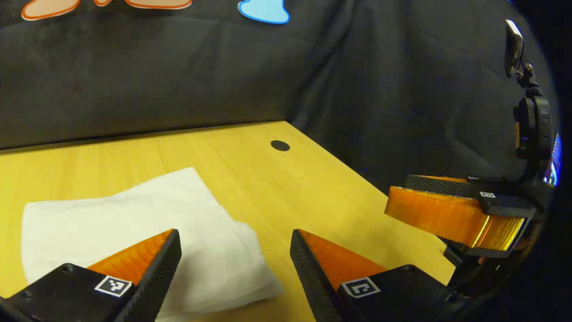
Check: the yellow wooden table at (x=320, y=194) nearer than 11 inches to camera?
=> nope
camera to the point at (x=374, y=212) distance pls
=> around 16.9 inches
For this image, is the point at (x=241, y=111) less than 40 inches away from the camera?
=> yep
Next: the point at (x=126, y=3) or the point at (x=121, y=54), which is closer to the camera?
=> the point at (x=126, y=3)
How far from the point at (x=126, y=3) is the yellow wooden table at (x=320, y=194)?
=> around 21.5 inches
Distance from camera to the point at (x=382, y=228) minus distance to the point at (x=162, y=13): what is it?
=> around 5.8 inches
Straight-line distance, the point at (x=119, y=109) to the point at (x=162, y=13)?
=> around 9.0 inches
